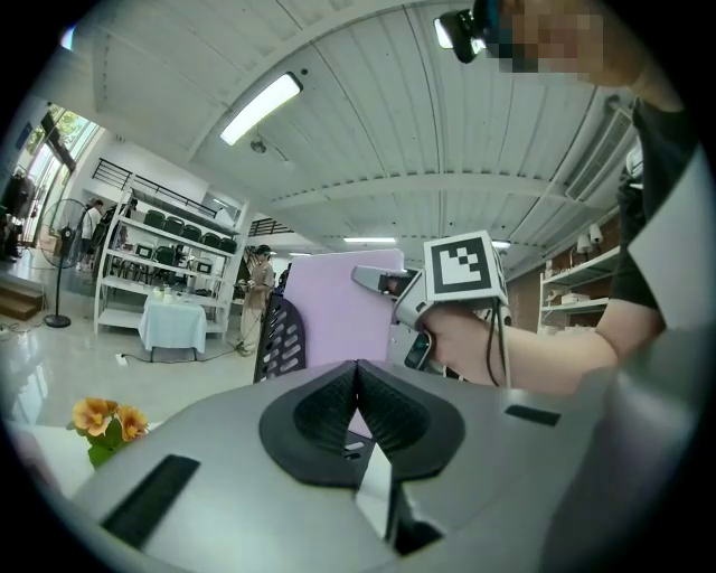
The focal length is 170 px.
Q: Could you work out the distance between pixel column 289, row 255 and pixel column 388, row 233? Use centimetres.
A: 355.3
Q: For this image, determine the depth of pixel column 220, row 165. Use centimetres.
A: 210.7
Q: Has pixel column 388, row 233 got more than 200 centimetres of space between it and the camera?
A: yes
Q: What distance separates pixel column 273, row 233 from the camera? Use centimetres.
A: 549.0
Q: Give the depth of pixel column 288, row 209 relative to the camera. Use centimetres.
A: 358.7
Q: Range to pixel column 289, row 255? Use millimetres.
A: 5651
